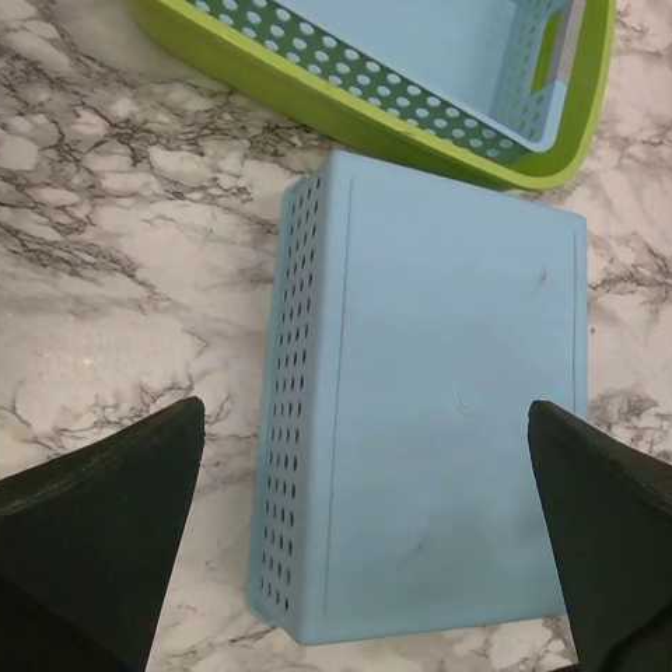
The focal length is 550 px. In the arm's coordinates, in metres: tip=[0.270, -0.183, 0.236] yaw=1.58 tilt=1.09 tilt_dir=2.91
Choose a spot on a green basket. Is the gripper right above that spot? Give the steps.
Green basket: at (191, 34)
Spot straight below the gripper: (228, 424)
Error right in the picture ≈ -0.042 m
Error up in the picture ≈ 0.223 m
Picture right, in the arm's axes = (cos(yaw), sin(yaw)) = (cos(1.58), sin(1.58)) = (-0.009, 1.000)
Picture up, in the arm's axes = (-sin(yaw), cos(yaw)) = (-1.000, -0.009)
Move = error right * picture right + error up * picture up = -0.042 * (-0.009, 1.000) + 0.223 * (-1.000, -0.009) = (-0.223, -0.044) m
New position = tip + move = (0.270, -0.183) + (-0.223, -0.044) = (0.047, -0.227) m
Distance to move = sqrt((-0.223)^2 + (-0.044)^2) = 0.227 m
Lined up (within 0.02 m)? 0.227 >= 0.02, so no
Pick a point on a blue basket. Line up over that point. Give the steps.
Blue basket: at (430, 314)
Spot straight below the gripper: (228, 424)
Error right in the picture ≈ 0.099 m
Error up in the picture ≈ 0.064 m
Picture right, in the arm's axes = (cos(yaw), sin(yaw)) = (cos(1.58), sin(1.58)) = (-0.009, 1.000)
Picture up, in the arm's axes = (-sin(yaw), cos(yaw)) = (-1.000, -0.009)
Move = error right * picture right + error up * picture up = 0.099 * (-0.009, 1.000) + 0.064 * (-1.000, -0.009) = (-0.065, 0.098) m
New position = tip + move = (0.270, -0.183) + (-0.065, 0.098) = (0.205, -0.085) m
Distance to move = sqrt((-0.065)^2 + 0.098^2) = 0.118 m
Already lined up (within 0.02 m)? 0.118 >= 0.02, so no
